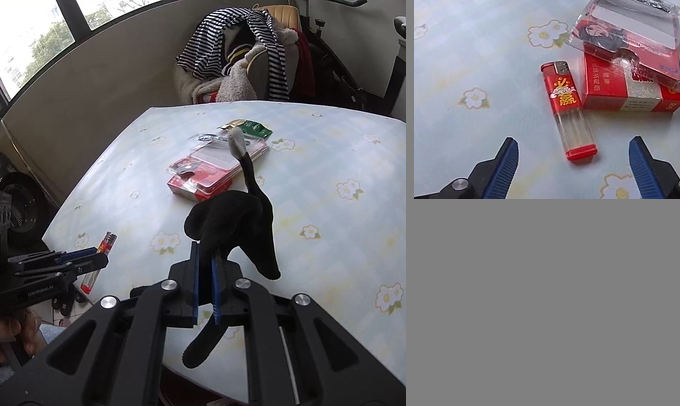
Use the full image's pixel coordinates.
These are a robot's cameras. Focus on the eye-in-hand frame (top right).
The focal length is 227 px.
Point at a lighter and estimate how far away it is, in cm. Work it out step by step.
Location: (569, 108)
Endpoints: (554, 115), (581, 107)
Apparent size = sqrt((581 - 554)**2 + (115 - 107)**2) = 28 px
Actual size ~ 2.1 cm
Distance = focal length * actual size / apparent size = 227 * 2.1 / 28 = 17.0 cm
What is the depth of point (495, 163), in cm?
8.6
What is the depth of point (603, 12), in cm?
21.4
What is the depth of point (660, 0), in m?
0.261
